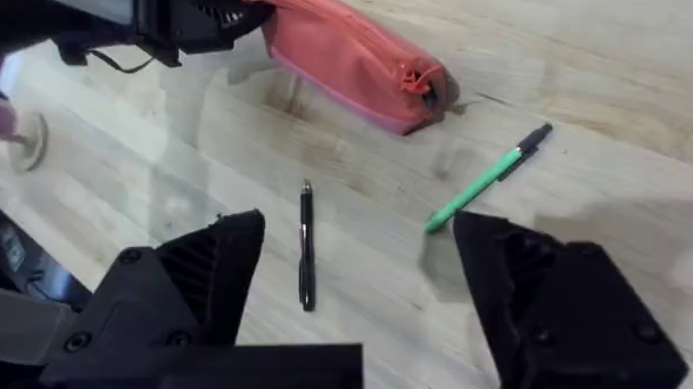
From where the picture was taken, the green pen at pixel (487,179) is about 374 millimeters away.
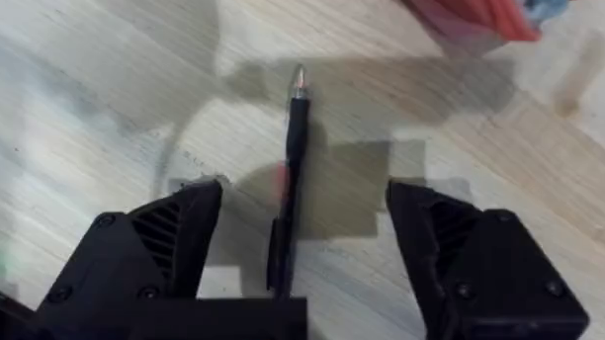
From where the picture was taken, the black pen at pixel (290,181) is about 212 millimeters away.
